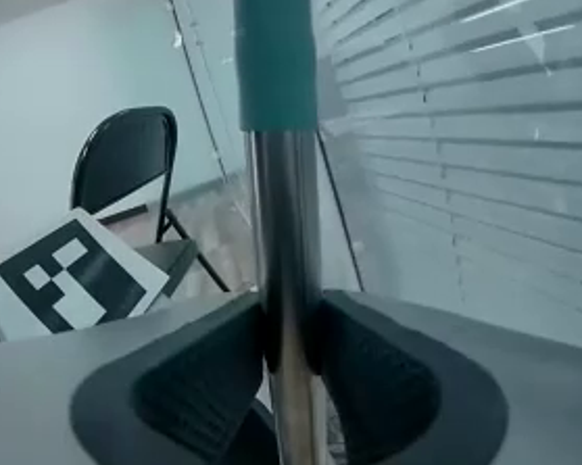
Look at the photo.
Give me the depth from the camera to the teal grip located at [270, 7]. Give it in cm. 6.9 centimeters
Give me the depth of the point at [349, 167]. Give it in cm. 41.0 centimeters
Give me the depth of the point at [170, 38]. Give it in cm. 297.6 centimeters
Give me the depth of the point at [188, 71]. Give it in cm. 316.9 centimeters
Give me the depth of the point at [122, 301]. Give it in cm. 14.3 centimeters
